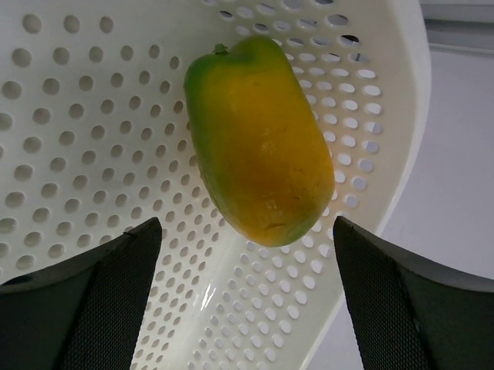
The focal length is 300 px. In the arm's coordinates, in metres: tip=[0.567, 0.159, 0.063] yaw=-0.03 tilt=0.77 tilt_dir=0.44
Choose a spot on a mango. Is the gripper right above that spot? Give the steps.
Mango: pixel (265, 163)
Spot straight below the gripper: (245, 223)
Offset right in the image ≈ 0.003 m
Offset up in the image ≈ 0.036 m
Image right, in the arm's axes = (cos(yaw), sin(yaw)) = (cos(-0.03), sin(-0.03)) = (1.000, -0.030)
Image up, in the arm's axes = (-sin(yaw), cos(yaw)) = (0.030, 1.000)
Move = offset right × image right + offset up × image up = 0.003 × (1.000, -0.030) + 0.036 × (0.030, 1.000) = (0.004, 0.036) m
Target = tip + move = (0.567, 0.159) + (0.004, 0.036) = (0.571, 0.195) m
Length of the move = √(0.004² + 0.036²) = 0.036 m
Lined up (within 0.02 m)? 0.036 ≥ 0.02, so no
